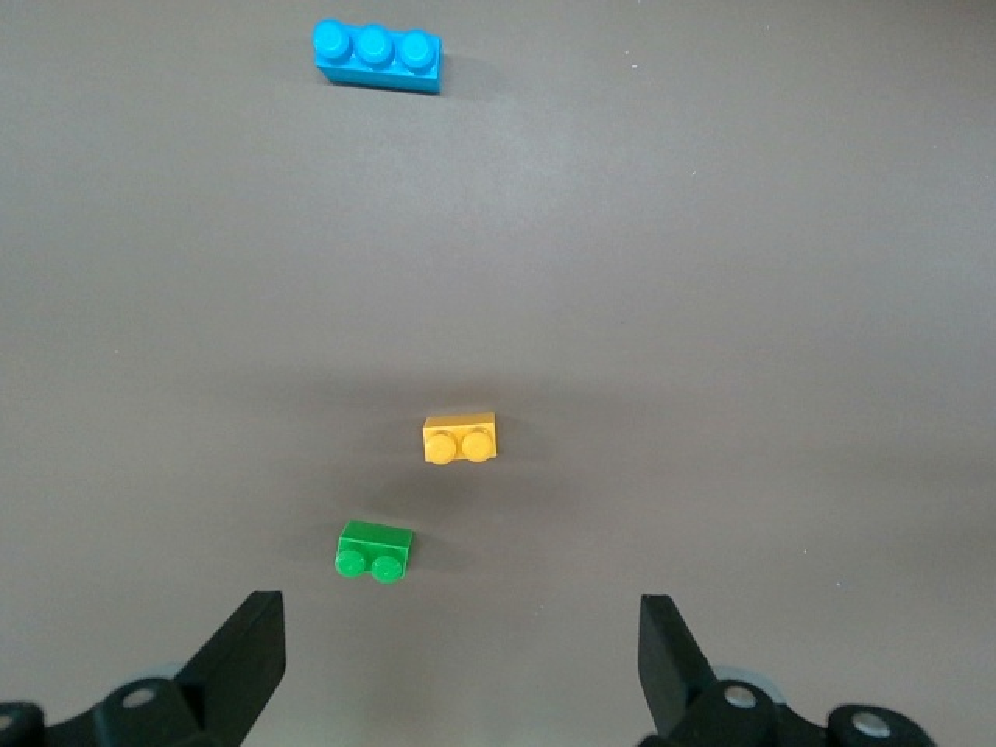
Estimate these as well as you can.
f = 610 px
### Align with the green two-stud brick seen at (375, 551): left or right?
left

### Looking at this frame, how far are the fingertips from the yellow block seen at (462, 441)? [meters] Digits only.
0.344

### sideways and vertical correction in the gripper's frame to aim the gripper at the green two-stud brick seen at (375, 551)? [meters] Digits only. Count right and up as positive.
-0.102, -0.121

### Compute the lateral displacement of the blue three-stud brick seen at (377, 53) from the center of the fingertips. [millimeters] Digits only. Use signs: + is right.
-84

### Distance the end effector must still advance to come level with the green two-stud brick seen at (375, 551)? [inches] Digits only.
14.1

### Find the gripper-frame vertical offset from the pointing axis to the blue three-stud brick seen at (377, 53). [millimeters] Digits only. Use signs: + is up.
279

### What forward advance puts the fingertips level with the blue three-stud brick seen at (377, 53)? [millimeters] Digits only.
307

